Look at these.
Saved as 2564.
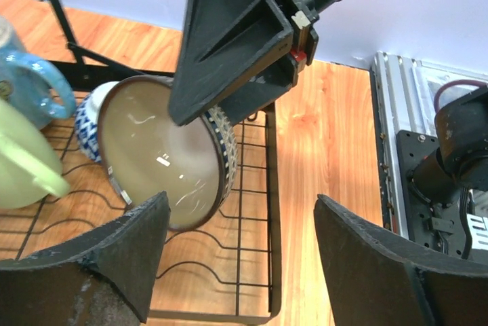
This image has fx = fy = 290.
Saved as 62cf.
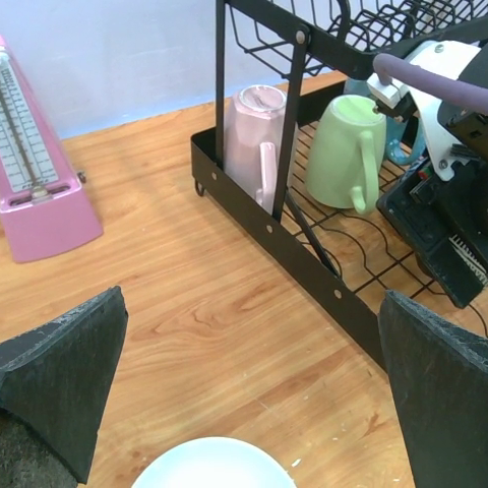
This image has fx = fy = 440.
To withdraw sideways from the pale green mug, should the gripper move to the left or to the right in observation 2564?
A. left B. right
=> B. right
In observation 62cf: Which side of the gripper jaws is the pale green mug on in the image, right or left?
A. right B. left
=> A. right
